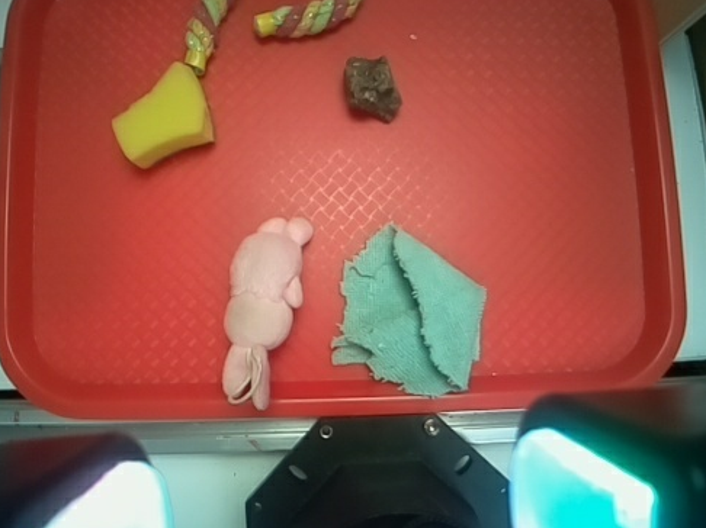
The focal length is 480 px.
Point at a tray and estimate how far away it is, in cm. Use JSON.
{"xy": [64, 303], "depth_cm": 28.0}
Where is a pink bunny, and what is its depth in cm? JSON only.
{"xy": [259, 312], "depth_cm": 24.7}
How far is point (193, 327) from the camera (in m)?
0.283
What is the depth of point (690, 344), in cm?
30.8
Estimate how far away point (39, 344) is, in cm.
27.8
